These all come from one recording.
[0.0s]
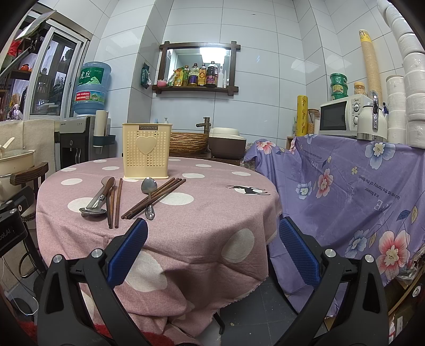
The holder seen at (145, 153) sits forty-two centimetres from the camera.
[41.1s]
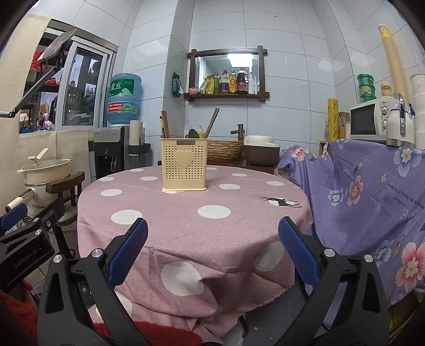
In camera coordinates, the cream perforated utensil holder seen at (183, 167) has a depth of forty-seven centimetres.
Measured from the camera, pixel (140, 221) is ten centimetres away.
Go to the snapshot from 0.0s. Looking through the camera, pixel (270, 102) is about one hundred thirty-four centimetres away.
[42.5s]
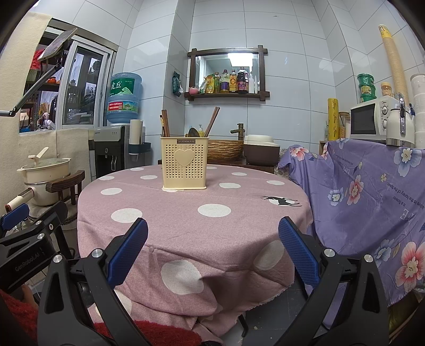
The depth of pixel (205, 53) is one hundred twenty-nine centimetres.
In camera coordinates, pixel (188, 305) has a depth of nineteen centimetres.
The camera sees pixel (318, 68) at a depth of one hundred ten centimetres.
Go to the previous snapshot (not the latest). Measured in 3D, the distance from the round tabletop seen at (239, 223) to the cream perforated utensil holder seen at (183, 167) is twenty-five centimetres.
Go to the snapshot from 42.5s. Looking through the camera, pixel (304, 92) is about one hundred twenty centimetres away.
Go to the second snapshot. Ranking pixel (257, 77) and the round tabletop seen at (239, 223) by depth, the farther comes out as pixel (257, 77).
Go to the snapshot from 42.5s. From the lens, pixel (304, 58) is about one hundred eleven centimetres away.
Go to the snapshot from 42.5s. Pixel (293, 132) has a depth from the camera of one hundred thirty centimetres.
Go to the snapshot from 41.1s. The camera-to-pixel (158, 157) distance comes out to one hundred twenty centimetres.
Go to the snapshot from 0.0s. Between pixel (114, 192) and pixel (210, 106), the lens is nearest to pixel (114, 192).
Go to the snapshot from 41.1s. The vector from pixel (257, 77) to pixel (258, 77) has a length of three centimetres.
